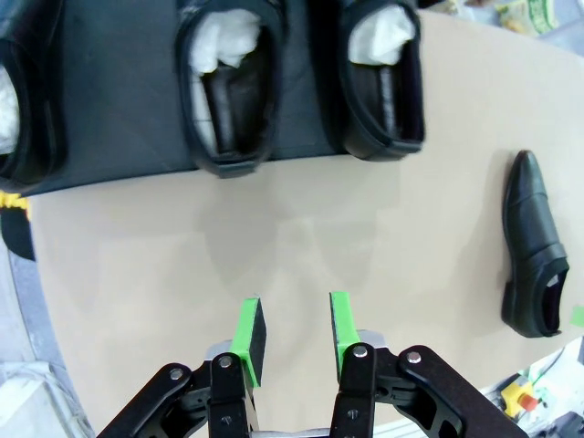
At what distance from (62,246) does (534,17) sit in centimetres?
199.8

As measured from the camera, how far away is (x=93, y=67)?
0.245m

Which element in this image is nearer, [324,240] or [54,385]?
[324,240]

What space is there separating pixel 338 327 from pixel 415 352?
0.032 metres

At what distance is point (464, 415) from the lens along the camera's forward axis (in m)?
0.070

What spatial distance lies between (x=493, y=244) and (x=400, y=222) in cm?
16.3

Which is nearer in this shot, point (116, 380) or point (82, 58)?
point (82, 58)

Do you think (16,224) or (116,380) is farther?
(16,224)

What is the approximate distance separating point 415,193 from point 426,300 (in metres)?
0.143

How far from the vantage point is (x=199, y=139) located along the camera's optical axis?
0.212m

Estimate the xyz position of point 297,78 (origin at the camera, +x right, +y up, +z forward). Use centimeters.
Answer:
(0.3, 13.5, 28.5)

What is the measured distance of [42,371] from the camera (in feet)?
3.739

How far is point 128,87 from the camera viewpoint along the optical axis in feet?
0.853

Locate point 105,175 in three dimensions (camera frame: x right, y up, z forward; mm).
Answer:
(-183, 47, 283)

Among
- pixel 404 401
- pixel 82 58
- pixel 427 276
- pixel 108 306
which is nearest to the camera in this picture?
pixel 404 401

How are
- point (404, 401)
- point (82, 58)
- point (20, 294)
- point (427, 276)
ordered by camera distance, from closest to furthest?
point (404, 401)
point (82, 58)
point (427, 276)
point (20, 294)

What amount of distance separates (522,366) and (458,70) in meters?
0.512

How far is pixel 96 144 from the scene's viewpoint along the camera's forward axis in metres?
0.272

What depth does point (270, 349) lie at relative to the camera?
0.386 m

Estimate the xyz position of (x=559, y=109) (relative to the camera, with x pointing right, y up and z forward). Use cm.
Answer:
(47.0, 20.5, 42.5)

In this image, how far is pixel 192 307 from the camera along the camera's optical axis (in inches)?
14.49

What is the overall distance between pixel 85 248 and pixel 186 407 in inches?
12.94

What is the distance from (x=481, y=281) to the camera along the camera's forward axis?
42.3 cm
